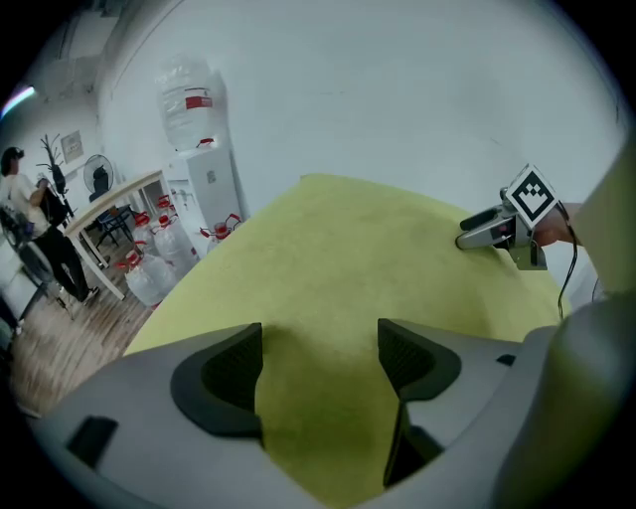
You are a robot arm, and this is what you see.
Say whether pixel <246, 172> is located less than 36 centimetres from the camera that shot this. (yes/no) No
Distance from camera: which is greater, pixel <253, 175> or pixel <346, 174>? pixel <253, 175>
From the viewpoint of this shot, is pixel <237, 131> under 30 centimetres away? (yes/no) No
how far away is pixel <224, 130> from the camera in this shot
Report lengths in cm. 58.8
